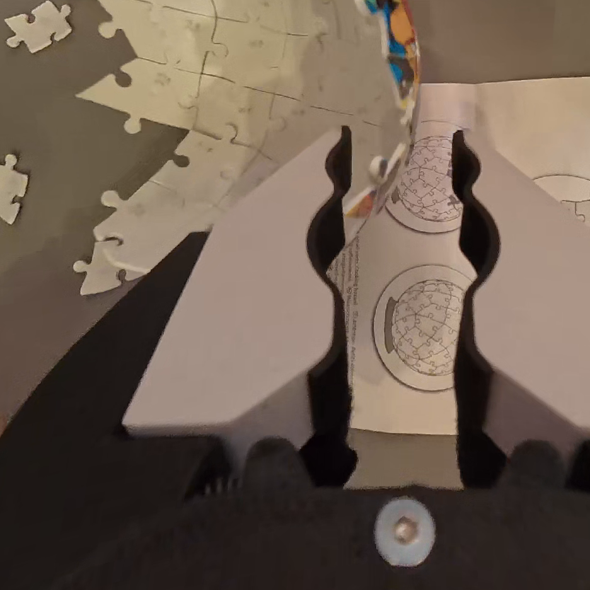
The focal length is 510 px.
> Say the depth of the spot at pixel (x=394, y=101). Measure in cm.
around 11.2 cm
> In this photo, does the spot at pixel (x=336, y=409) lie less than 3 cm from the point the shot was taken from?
no
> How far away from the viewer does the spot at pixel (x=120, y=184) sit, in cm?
around 27.3 cm
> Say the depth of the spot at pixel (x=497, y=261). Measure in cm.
around 8.4 cm
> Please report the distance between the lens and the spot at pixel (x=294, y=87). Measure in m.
around 0.176 m
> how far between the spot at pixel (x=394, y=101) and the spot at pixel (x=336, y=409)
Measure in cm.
around 7.1 cm
